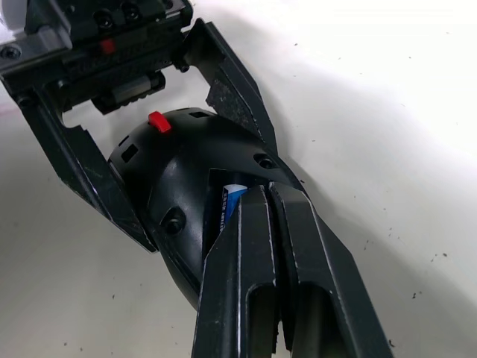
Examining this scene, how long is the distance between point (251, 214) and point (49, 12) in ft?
0.32

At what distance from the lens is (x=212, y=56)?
13.7 cm

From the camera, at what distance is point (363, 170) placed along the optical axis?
129 mm

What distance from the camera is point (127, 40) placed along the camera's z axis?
0.379 ft

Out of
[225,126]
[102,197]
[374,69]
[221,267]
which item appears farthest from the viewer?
[374,69]

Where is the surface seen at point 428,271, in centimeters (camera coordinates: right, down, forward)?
(6.8, 3.4, 10.3)

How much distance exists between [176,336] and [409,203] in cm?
10.2

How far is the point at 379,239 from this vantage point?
0.11m

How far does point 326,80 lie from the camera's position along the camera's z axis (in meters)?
0.17

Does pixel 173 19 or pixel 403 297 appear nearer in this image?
pixel 403 297

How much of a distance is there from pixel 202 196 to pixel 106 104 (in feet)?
0.25

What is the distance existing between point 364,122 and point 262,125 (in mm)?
55

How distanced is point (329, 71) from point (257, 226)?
0.439 ft

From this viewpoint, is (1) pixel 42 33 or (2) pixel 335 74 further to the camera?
(2) pixel 335 74

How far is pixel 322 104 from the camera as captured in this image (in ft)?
0.51

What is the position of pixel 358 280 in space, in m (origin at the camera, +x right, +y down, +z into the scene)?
(0.025, 0.022, 0.060)

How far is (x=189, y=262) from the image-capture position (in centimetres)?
9.4

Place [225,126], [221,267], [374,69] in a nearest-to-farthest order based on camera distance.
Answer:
[221,267]
[225,126]
[374,69]

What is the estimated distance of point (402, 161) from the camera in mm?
130

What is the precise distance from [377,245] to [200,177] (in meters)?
0.07

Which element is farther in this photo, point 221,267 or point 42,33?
point 42,33

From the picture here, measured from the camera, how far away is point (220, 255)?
0.06 m

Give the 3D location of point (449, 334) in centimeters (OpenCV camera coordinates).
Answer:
(6.7, 5.0, 9.1)
